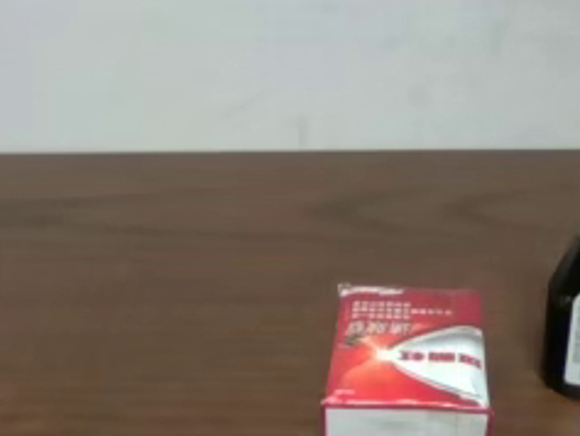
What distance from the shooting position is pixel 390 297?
0.377 m

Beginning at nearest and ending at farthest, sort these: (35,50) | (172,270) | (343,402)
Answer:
1. (343,402)
2. (172,270)
3. (35,50)

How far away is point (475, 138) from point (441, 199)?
87 mm

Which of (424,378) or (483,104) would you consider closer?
(424,378)

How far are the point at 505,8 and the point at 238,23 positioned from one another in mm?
187

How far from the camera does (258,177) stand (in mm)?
586

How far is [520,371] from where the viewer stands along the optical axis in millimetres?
372

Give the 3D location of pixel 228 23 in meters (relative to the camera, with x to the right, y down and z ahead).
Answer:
(-0.038, -0.134, 0.581)

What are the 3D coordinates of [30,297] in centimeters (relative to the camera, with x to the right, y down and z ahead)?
(-13.6, 4.4, 46.8)

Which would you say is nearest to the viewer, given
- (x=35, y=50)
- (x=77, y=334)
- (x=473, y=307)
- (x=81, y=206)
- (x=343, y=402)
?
(x=343, y=402)

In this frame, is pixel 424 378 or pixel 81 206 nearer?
pixel 424 378

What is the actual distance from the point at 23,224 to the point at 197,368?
0.662 feet

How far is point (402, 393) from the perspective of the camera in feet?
1.059

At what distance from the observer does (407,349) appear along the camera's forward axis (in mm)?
344

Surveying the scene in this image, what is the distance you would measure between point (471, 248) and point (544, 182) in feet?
0.364

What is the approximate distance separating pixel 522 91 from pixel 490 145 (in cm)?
4.8

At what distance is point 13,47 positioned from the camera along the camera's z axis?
608 millimetres

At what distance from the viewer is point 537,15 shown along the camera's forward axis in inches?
21.68

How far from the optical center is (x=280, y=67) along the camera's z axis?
0.591 m

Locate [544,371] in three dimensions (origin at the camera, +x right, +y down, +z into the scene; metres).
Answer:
(0.120, 0.072, 0.359)

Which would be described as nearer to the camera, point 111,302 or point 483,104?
point 111,302

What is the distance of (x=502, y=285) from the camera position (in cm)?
43.9

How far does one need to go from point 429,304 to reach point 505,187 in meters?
0.206
